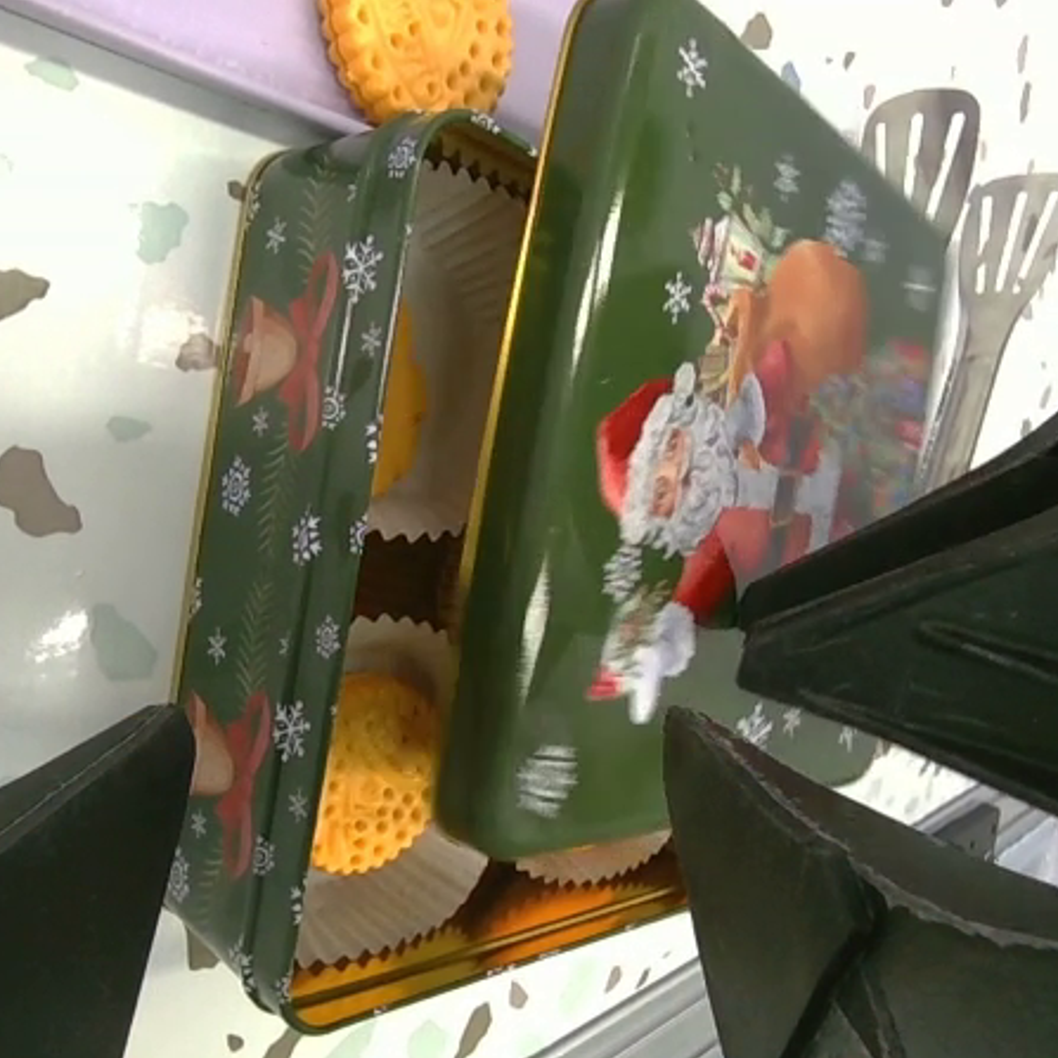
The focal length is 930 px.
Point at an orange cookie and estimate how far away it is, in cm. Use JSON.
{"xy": [408, 53], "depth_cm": 19.2}
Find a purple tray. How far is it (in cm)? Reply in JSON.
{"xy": [256, 48], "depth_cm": 18.0}
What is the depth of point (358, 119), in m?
0.198
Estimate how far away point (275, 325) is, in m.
0.177
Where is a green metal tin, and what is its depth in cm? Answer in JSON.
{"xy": [692, 173], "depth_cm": 17.7}
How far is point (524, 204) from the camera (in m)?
0.187
